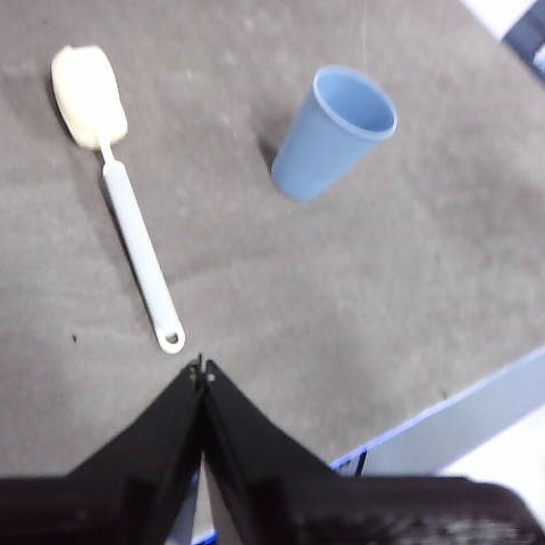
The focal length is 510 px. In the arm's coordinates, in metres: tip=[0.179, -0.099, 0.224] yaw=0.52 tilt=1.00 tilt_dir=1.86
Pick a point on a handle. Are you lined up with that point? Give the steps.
Handle: pixel (166, 324)
Spot straight below the gripper: (79, 521)
Offset right in the image ≈ 0.045 m
Offset up in the image ≈ 0.135 m
Image right, in the arm's axes = (cos(yaw), sin(yaw)) = (cos(0.52), sin(0.52)) = (0.868, 0.497)
Image up, in the arm's axes = (-sin(yaw), cos(yaw)) = (-0.497, 0.868)
Move = offset right × image right + offset up × image up = 0.045 × (0.868, 0.497) + 0.135 × (-0.497, 0.868) = (-0.028, 0.140) m
Goal = tip + move = (0.179, -0.099) + (-0.028, 0.140) = (0.151, 0.041) m
Distance to move = √((-0.028)² + 0.140²) = 0.143 m
Lined up (within 0.02 m)? 0.143 ≥ 0.02, so no
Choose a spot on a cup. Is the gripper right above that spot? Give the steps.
Cup: pixel (337, 142)
Spot straight below the gripper: (79, 521)
Offset right in the image ≈ 0.161 m
Offset up in the image ≈ 0.279 m
Image right, in the arm's axes = (cos(yaw), sin(yaw)) = (cos(0.52), sin(0.52)) = (0.868, 0.497)
Image up, in the arm's axes = (-sin(yaw), cos(yaw)) = (-0.497, 0.868)
Move = offset right × image right + offset up × image up = 0.161 × (0.868, 0.497) + 0.279 × (-0.497, 0.868) = (0.001, 0.322) m
Goal = tip + move = (0.179, -0.099) + (0.001, 0.322) = (0.180, 0.223) m
Distance to move = √(0.001² + 0.322²) = 0.322 m
Lined up (within 0.02 m)? 0.322 ≥ 0.02, so no
